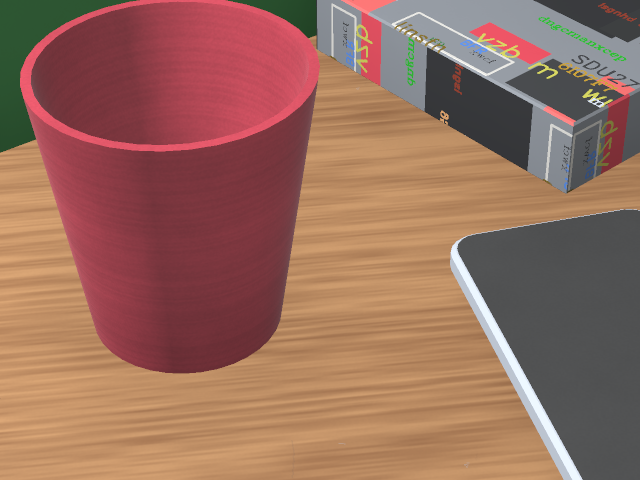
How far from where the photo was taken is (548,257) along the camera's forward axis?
51.2 centimetres

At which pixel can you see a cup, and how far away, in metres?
[176,210], 0.434 metres

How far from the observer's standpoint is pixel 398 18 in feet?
1.95

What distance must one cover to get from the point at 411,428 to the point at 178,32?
0.14 m

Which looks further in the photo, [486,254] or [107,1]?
[107,1]

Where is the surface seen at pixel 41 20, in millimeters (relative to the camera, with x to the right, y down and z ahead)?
(-96, -76, 559)

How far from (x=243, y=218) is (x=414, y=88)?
0.550 feet

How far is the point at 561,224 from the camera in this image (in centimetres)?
52.6

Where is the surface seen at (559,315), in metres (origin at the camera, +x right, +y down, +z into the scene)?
(0.072, 0.023, 0.489)

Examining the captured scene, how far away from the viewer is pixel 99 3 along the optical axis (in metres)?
0.57

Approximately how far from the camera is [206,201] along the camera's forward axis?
1.422 feet

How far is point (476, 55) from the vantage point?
57.2 centimetres

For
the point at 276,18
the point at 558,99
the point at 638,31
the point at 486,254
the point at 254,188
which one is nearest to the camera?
the point at 254,188

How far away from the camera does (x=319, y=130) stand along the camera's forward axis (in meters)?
0.59

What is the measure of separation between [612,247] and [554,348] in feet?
0.18

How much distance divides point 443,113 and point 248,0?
0.09 metres

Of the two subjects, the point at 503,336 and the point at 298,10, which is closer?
the point at 503,336

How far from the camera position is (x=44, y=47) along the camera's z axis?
46.1cm
